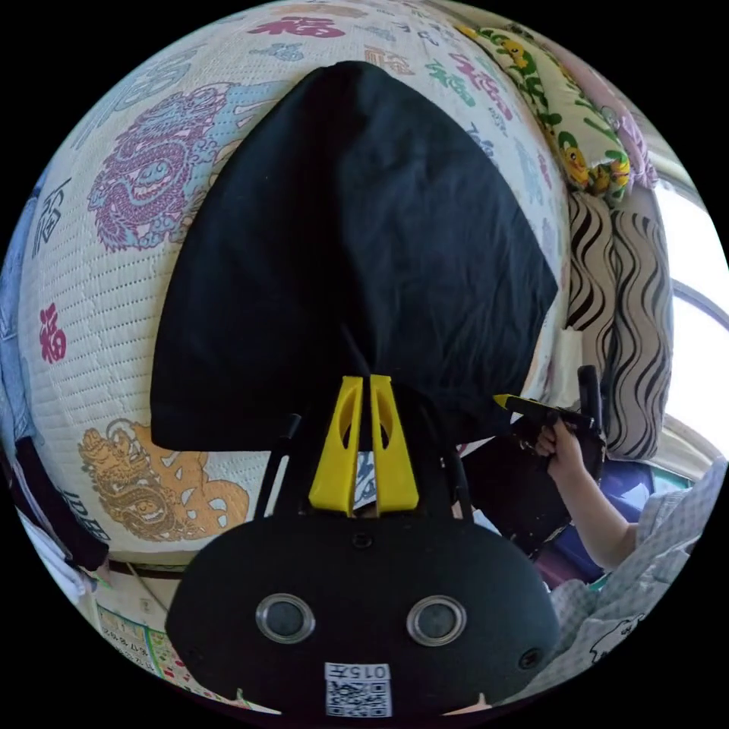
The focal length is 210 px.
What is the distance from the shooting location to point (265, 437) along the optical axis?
0.484 feet

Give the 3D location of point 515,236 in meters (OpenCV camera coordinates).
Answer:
(0.206, -0.188, 0.216)

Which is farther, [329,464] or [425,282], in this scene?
[425,282]

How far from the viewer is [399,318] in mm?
170

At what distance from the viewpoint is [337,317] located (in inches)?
5.71

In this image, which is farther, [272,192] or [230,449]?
[230,449]

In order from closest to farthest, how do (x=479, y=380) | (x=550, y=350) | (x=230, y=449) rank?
(x=230, y=449) < (x=479, y=380) < (x=550, y=350)

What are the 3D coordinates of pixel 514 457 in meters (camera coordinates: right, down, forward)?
(0.465, 0.269, 0.543)

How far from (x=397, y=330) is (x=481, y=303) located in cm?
12.3

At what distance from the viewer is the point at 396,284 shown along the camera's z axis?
0.159 meters

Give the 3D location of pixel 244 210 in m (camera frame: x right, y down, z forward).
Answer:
(-0.073, -0.096, 0.092)

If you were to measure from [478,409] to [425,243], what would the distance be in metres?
0.238

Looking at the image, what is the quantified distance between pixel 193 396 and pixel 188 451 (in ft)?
0.158

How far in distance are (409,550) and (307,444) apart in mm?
52

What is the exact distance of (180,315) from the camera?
3.72 inches

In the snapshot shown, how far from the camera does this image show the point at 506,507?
480 millimetres

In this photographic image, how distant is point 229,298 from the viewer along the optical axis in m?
0.108

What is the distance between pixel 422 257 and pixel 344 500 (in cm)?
17.8

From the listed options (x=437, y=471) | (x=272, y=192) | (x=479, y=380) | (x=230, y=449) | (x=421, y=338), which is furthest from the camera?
(x=479, y=380)

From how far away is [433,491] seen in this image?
62 mm

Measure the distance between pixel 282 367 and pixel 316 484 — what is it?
9.4 cm

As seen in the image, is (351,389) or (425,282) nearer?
(351,389)

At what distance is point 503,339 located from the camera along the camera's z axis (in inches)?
10.27
